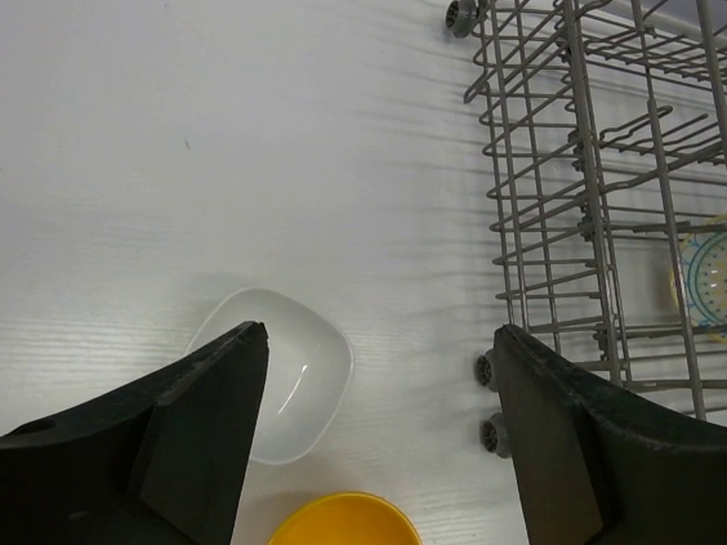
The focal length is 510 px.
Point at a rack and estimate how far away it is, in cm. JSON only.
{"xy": [594, 173], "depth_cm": 31.0}
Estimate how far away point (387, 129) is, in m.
0.44
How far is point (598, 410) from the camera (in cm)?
8.2
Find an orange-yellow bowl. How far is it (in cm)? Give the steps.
Location: (344, 534)
Edge pixels: (273, 535), (418, 535)
Size in pixels = 418 − 273 = 145 px
True size ≈ 9.2 cm
Depth = focal length × true size / size in pixels = 510 × 9.2 / 145 = 32.4 cm
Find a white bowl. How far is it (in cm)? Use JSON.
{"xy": [311, 353], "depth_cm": 36.6}
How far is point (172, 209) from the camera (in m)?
0.36
